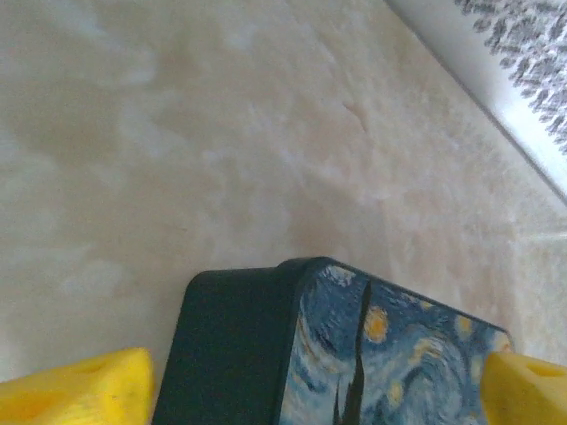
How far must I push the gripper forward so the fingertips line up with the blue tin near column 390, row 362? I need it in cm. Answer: Estimated 3.8 centimetres.
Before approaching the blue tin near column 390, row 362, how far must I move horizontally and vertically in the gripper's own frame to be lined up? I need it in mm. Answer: Move 27 millimetres to the right and 36 millimetres down.
